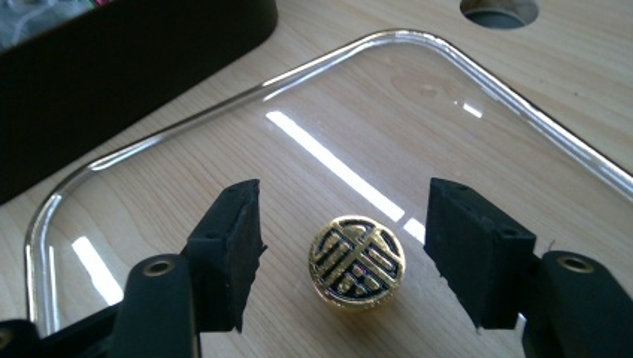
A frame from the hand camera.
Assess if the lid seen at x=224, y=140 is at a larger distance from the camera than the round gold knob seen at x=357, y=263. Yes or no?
yes
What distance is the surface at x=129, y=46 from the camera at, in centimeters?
16.7
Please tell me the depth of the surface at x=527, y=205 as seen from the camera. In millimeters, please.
144
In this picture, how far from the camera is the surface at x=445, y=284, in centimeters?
13.0
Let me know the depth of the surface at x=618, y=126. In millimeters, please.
162
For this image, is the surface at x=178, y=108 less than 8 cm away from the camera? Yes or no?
no
